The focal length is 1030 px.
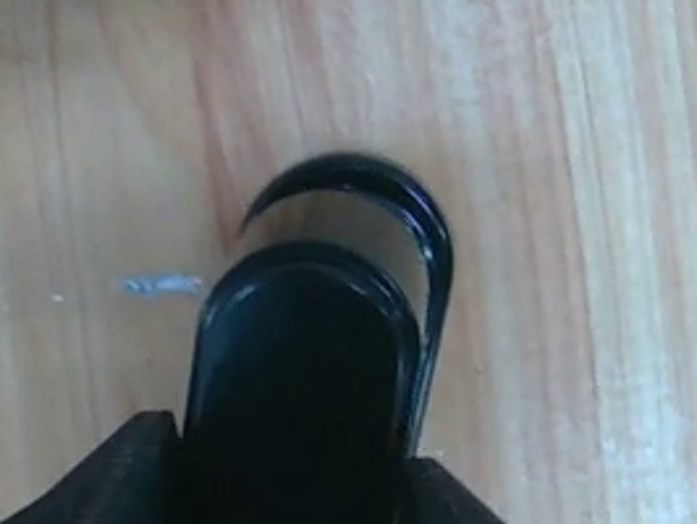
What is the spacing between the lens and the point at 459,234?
17.7cm

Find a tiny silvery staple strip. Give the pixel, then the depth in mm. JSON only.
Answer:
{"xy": [166, 284], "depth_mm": 180}

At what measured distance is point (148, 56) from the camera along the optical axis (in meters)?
0.176

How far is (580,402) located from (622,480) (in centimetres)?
1.6

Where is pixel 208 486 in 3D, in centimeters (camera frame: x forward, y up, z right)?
(12.2, -2.7, -1.7)

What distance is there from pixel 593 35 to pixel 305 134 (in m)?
0.050

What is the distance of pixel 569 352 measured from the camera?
179 millimetres

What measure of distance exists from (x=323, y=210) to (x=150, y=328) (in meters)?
0.063

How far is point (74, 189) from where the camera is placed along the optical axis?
17.9cm

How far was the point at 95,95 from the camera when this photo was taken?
0.580ft

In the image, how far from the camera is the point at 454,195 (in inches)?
6.95

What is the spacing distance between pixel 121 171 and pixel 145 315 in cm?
2.6

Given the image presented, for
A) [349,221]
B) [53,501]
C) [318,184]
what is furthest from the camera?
[318,184]

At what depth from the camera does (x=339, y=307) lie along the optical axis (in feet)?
0.379

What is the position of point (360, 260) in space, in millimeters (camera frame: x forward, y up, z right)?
(117, 0, 1)

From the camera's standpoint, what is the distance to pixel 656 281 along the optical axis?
6.97 inches

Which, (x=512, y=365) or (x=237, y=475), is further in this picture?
(x=512, y=365)

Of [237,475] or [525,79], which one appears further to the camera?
[525,79]
